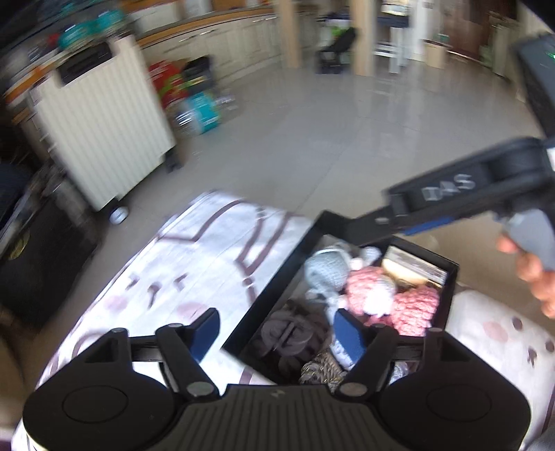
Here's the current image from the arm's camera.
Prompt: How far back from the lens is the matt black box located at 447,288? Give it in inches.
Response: It's about 9.3 in away.

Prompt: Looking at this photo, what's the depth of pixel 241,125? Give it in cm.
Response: 98.8 cm.

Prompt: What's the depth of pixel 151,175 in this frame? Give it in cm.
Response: Close to 85.7 cm.

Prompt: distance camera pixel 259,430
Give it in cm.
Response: Approximately 4.7 cm.

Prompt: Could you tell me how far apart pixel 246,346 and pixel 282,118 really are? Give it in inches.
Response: Straight line: 39.4 in.

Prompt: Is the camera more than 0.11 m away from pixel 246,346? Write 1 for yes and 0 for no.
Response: 1

